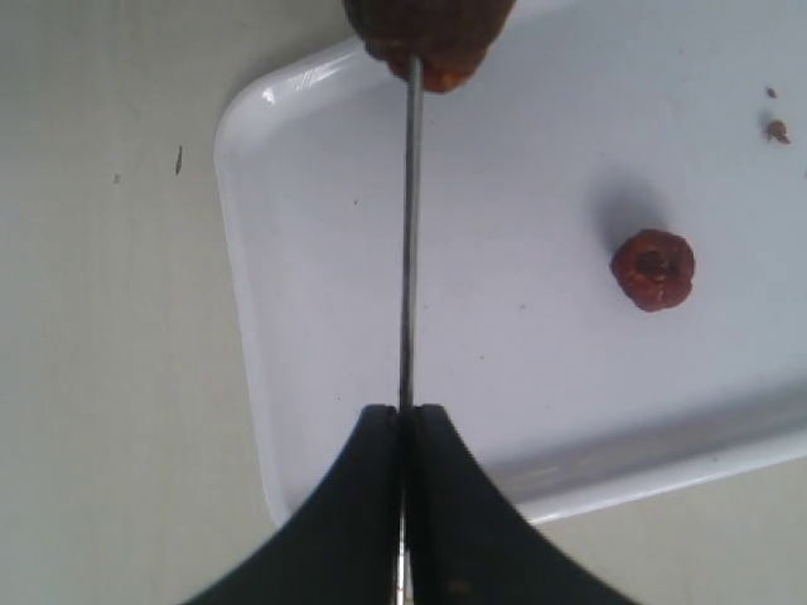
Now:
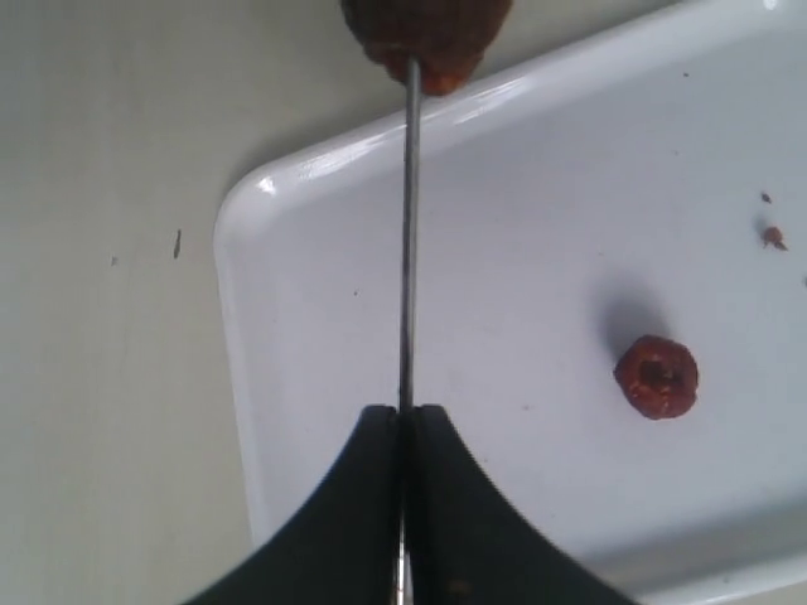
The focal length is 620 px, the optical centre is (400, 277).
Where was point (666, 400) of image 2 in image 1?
[661, 288]
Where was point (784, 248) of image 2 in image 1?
[788, 142]
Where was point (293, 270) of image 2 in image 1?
[293, 181]
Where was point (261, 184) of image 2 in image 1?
[261, 96]
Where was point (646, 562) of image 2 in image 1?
[638, 445]
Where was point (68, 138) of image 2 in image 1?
[68, 58]
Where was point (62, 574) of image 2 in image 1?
[77, 473]
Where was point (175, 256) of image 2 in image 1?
[177, 172]
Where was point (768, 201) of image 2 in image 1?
[773, 95]
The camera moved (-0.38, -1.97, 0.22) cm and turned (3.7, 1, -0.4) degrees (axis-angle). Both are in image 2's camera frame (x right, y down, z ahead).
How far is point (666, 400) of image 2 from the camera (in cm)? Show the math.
Match in image 1: (661, 288)
Lens distortion: small
Without the rotation = (661, 288) rotated by (-3.7, -1, 0.4) degrees = (649, 330)
Disparity in y = 330 - 400 = -70 px
Pixels from centre = 330 - 277 = 53 px
Depth = (focal length * move down - pixels from centre * move ahead) / disparity = (620 * (-1.97) - 53 * 0.22) / (-70) = (-1221.4 - 11.66) / (-70) = -1233.06 / (-70) = 17.6 cm
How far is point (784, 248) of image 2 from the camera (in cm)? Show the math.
Match in image 1: (788, 142)
Lens distortion: small
Without the rotation = (788, 142) rotated by (-3.7, -1, 0.4) degrees = (769, 187)
Disparity in y = 187 - 248 = -61 px
Pixels from centre = 187 - 277 = -90 px
Depth = (focal length * move down - pixels from centre * move ahead) / disparity = (620 * (-1.97) - (-90) * 0.22) / (-61) = (-1221.4 - (-19.8)) / (-61) = -1201.6 / (-61) = 19.7 cm
